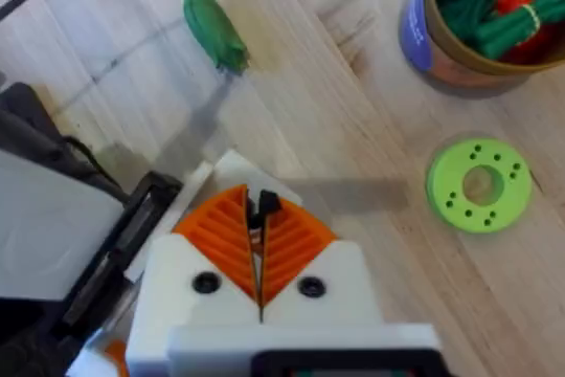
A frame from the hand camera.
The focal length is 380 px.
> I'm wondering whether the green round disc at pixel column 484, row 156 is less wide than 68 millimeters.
no
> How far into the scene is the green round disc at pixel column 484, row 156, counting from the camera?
Its depth is about 35.3 centimeters.
